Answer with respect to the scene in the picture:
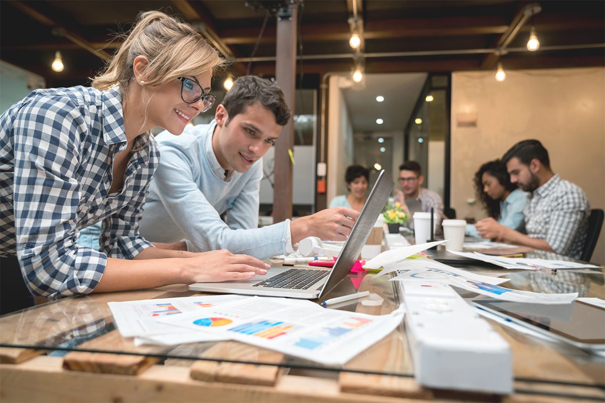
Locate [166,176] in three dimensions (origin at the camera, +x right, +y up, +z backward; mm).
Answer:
(-455, 84, -1366)

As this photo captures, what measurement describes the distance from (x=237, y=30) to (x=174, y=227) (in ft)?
12.3

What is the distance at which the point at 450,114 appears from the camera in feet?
18.1

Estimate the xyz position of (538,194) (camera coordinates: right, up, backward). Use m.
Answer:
(1.71, 0.05, -2.96)

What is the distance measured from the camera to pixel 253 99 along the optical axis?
161 centimetres

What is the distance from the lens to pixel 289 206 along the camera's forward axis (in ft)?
9.19

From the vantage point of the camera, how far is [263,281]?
0.90 metres

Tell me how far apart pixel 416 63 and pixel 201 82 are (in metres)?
5.17

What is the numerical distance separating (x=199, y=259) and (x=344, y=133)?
5888 mm

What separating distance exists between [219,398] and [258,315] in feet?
0.59

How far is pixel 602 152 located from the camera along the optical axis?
520 centimetres

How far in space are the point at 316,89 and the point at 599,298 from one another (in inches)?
210

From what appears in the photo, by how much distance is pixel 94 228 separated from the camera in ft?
5.26

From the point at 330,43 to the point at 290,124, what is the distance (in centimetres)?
294

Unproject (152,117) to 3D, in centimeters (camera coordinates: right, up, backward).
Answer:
(-41, 23, -110)

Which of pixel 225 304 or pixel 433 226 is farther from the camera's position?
pixel 433 226

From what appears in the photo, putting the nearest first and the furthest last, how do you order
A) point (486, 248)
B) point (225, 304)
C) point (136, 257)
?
point (225, 304), point (136, 257), point (486, 248)

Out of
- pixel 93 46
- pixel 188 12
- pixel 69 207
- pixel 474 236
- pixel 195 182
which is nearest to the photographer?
pixel 69 207

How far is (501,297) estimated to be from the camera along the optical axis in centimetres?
74

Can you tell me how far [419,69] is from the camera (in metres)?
5.68

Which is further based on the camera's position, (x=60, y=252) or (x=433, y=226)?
(x=433, y=226)

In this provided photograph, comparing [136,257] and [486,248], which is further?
[486,248]

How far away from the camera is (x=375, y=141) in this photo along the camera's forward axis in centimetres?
927
